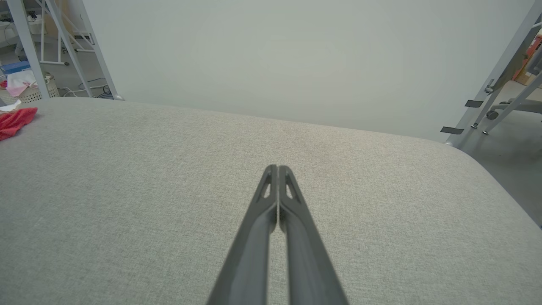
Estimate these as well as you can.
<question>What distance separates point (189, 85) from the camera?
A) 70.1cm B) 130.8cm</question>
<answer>A) 70.1cm</answer>
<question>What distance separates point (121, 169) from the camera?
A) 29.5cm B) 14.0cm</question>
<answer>A) 29.5cm</answer>
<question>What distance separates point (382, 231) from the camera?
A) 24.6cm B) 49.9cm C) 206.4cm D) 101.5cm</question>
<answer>A) 24.6cm</answer>
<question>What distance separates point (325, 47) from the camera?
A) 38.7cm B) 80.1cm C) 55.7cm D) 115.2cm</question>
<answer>C) 55.7cm</answer>
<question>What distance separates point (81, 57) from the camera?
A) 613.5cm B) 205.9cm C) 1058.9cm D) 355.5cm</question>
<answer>B) 205.9cm</answer>
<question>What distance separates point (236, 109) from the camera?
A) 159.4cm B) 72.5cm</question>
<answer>B) 72.5cm</answer>
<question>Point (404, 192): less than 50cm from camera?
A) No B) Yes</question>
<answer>B) Yes</answer>
